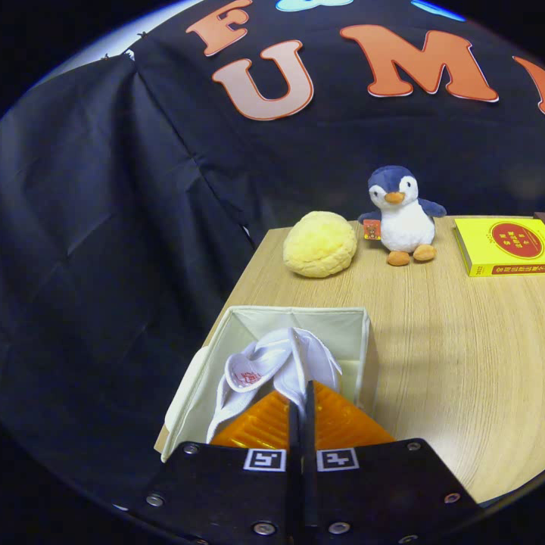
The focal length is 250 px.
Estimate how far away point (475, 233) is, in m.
0.458
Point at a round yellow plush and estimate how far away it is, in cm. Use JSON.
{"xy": [320, 243], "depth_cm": 49.3}
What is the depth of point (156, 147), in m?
0.655
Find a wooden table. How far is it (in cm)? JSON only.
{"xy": [490, 364], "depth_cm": 29.1}
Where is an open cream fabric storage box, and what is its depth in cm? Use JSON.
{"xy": [330, 328], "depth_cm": 30.0}
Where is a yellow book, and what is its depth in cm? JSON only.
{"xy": [509, 245], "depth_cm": 39.5}
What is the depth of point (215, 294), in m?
1.015
